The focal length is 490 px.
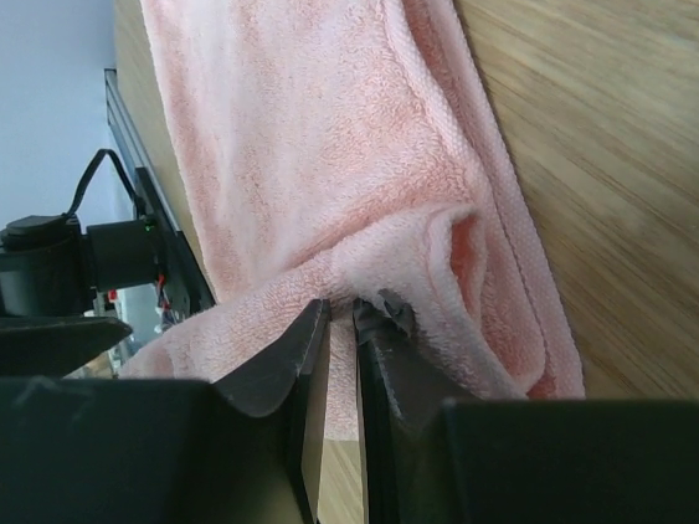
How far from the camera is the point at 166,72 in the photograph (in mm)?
264

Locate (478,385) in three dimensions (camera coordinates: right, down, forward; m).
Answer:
(0.029, 0.028, 0.109)

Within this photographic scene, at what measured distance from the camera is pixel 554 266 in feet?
0.37

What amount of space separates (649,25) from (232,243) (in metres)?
0.19

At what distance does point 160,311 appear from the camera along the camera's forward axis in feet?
1.63

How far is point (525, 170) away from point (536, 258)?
0.02 m

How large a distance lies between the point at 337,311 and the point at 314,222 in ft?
0.13

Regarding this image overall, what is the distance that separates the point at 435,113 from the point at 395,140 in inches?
0.64

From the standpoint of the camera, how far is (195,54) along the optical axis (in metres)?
0.24

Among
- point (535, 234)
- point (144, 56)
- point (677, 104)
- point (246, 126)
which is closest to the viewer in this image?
point (677, 104)

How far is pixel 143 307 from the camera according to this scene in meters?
0.57

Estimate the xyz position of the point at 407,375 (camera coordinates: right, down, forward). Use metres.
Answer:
(0.010, 0.020, 0.088)

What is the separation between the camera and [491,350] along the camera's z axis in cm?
11.1

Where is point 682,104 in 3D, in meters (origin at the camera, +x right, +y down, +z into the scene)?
(0.060, -0.028, 0.086)

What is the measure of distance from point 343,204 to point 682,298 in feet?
0.32

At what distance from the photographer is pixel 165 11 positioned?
0.27 metres

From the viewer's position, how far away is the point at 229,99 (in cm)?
22.0

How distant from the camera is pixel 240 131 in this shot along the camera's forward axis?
21.6 centimetres

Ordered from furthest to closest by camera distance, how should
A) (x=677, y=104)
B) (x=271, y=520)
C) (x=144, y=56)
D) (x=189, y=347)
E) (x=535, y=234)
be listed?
1. (x=144, y=56)
2. (x=189, y=347)
3. (x=535, y=234)
4. (x=677, y=104)
5. (x=271, y=520)

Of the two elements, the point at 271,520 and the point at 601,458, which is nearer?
the point at 601,458

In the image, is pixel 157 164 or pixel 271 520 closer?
pixel 271 520

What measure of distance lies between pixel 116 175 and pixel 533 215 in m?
0.72

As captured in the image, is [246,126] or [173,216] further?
[173,216]
